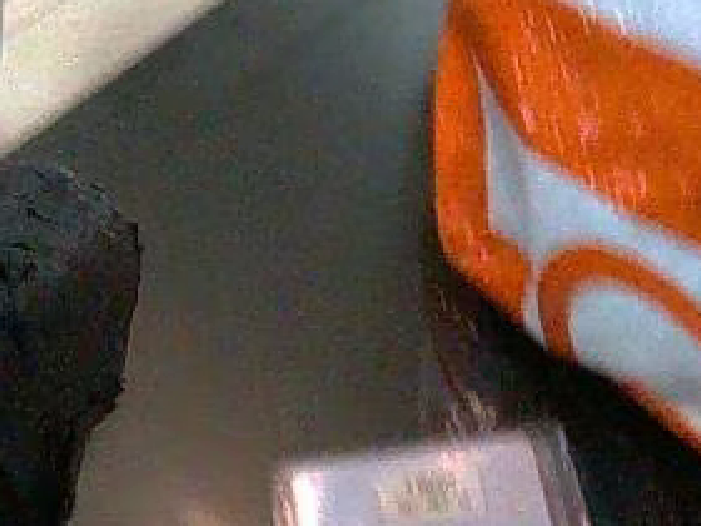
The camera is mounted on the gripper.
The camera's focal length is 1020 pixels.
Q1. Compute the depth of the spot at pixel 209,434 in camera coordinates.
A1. 9.6 in

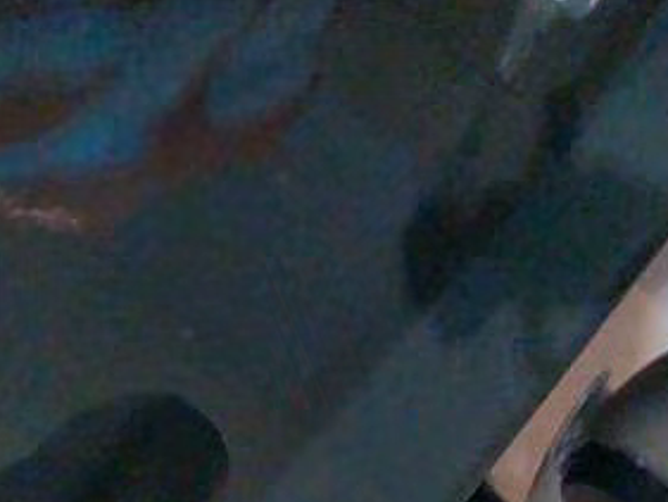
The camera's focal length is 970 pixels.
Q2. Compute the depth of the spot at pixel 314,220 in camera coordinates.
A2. 10.1 in

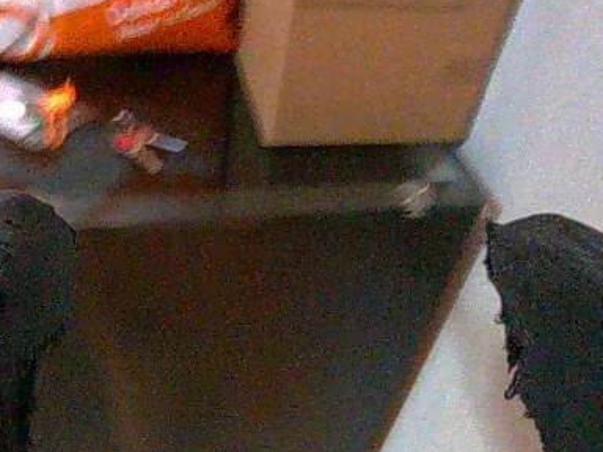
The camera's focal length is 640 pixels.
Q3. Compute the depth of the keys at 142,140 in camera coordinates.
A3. 20.0 in

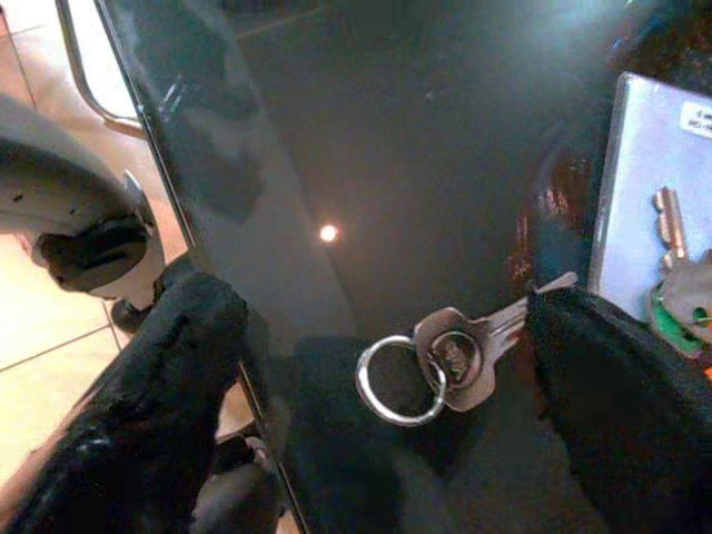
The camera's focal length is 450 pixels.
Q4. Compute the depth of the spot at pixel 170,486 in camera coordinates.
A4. 2.6 in

